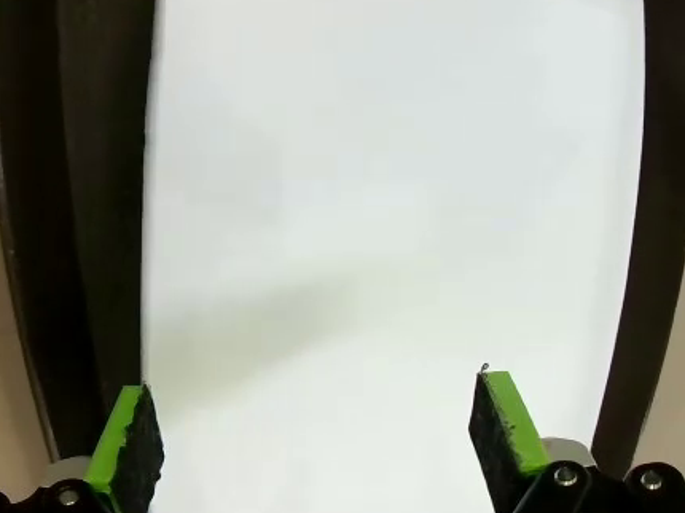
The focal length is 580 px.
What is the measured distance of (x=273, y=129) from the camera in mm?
176

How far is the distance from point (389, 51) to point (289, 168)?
0.05 meters

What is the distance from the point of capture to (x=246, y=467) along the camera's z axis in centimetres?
21.2

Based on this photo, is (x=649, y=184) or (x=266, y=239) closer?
(x=266, y=239)

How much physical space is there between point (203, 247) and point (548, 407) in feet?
0.65

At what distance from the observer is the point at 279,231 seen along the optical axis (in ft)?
0.62

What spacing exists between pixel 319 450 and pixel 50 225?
0.14 meters

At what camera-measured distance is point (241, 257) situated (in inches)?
7.28

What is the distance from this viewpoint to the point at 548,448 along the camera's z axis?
114 millimetres

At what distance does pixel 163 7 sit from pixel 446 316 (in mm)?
156

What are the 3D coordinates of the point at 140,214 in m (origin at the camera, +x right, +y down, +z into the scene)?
(-0.063, -0.013, 0.173)

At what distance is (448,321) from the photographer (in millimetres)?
230

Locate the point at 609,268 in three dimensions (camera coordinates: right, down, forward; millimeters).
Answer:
(133, 8, 267)

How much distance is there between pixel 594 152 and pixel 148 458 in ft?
0.71

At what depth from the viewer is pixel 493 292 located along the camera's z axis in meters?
0.24

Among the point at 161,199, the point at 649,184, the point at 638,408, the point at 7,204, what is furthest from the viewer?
the point at 638,408

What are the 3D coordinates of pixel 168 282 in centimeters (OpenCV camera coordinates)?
(-5.5, 0.9, 17.7)

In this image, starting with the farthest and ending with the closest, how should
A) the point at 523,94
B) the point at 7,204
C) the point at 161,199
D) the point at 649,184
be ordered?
the point at 649,184 > the point at 523,94 > the point at 161,199 > the point at 7,204

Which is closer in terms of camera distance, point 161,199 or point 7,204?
point 7,204

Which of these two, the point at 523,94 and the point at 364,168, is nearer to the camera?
the point at 364,168

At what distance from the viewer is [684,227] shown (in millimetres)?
254

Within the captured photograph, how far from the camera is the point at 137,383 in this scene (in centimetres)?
19.0

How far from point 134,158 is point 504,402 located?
0.13 meters
